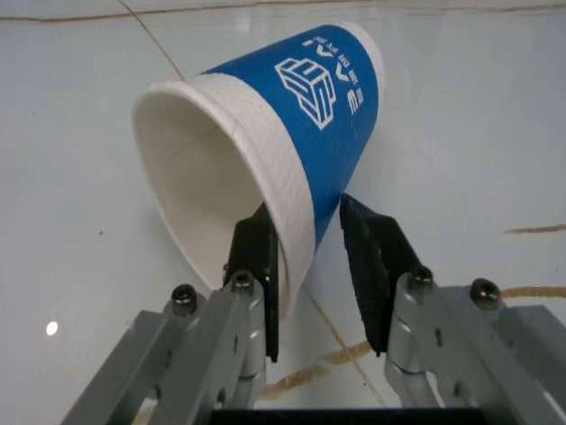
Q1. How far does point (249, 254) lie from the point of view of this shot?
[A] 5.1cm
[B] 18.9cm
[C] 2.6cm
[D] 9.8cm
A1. [D]

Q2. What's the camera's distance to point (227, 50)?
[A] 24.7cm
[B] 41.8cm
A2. [A]

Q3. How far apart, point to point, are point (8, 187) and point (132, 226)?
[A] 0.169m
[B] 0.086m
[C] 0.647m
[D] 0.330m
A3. [B]

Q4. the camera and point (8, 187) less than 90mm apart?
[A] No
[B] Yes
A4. [A]

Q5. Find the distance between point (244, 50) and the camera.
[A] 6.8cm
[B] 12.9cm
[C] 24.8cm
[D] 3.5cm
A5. [C]

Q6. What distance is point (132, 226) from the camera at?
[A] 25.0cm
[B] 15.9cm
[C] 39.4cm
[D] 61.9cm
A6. [B]

